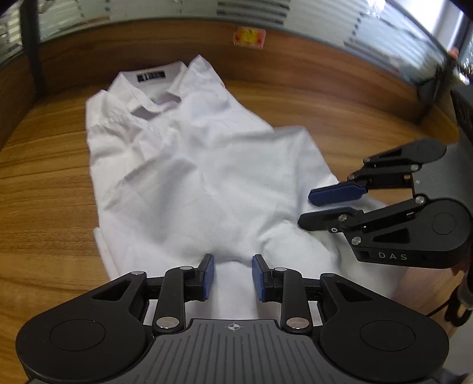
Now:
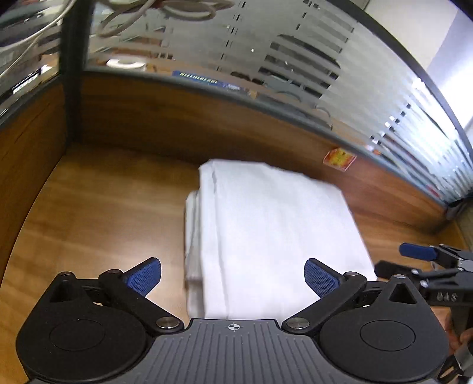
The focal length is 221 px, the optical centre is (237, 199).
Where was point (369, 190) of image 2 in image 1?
[304, 66]
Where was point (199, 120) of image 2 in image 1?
[119, 44]
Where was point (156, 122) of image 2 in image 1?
[92, 58]
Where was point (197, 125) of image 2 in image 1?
[119, 48]
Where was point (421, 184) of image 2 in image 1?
[367, 55]
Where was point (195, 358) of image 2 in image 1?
on the gripper
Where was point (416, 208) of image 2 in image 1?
[378, 86]
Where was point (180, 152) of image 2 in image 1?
[114, 74]
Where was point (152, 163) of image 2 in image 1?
[95, 89]
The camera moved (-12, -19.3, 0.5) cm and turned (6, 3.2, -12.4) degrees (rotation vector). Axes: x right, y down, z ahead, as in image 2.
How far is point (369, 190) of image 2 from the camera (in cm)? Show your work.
Same point in image 1: (304, 66)
Lens distortion: too large to triangulate
Estimated depth ≈ 43.0 cm
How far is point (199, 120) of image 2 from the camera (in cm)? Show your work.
Same point in image 1: (119, 44)
Lens distortion: too large to triangulate
Estimated depth ≈ 31.3 cm
